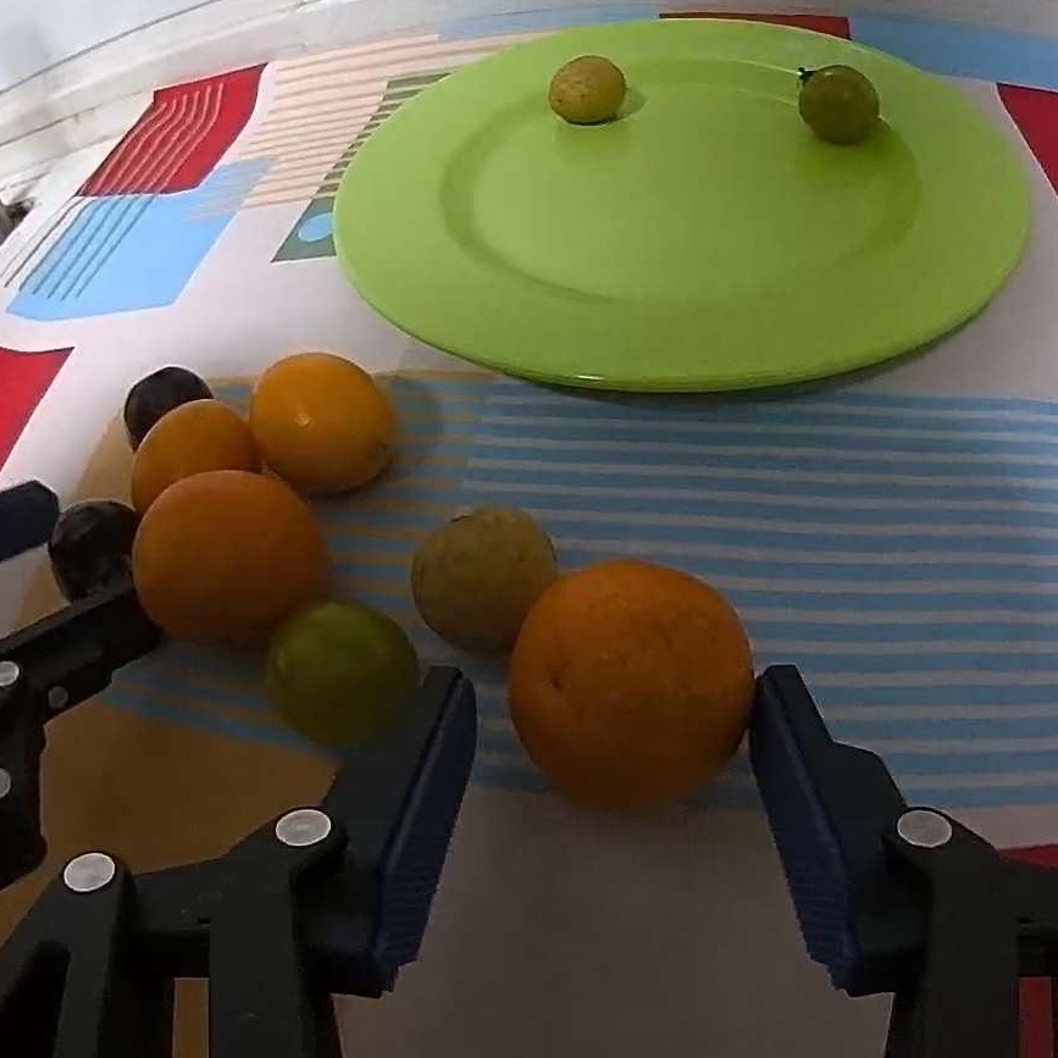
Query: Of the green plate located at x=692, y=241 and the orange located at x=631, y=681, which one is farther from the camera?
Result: The green plate is more distant.
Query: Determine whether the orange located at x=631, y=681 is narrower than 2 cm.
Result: No.
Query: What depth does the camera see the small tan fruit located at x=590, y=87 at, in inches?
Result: About 9.5 in from the camera.
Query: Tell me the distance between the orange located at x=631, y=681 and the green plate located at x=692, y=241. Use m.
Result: Just about 0.144 m.
